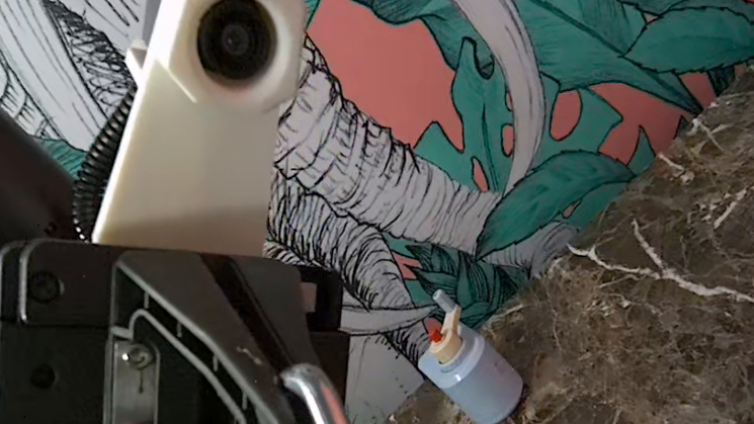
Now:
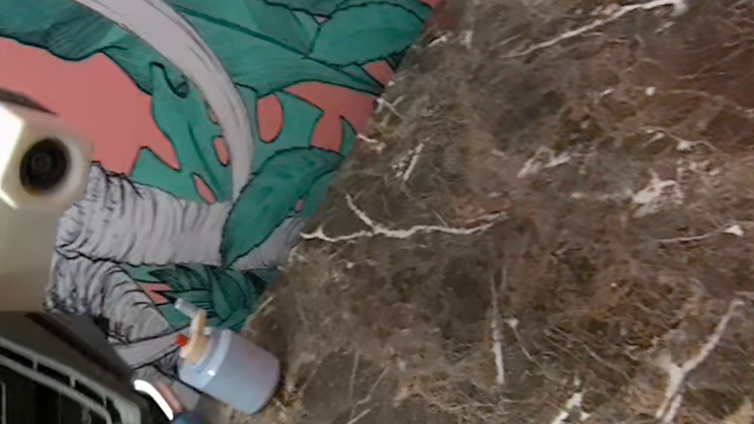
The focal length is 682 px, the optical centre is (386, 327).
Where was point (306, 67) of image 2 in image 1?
[618, 66]
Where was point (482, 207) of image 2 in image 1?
out of view
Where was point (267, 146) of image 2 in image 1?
[554, 143]
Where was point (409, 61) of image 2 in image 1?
[742, 84]
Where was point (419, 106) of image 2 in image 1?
[748, 143]
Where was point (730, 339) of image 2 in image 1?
out of view
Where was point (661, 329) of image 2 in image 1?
out of view
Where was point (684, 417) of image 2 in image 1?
out of view
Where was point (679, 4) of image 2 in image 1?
out of view
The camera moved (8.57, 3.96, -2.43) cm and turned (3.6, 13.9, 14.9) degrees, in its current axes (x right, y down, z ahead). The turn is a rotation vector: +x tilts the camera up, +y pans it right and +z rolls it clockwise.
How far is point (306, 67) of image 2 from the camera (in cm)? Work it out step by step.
In image 1: (618, 66)
Lens distortion: small, but non-square pixels can throw off triangulation
Depth ≈ 75.6 cm
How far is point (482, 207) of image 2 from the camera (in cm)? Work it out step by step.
In image 1: out of view, so can't triangulate
Depth ≈ 53.3 cm
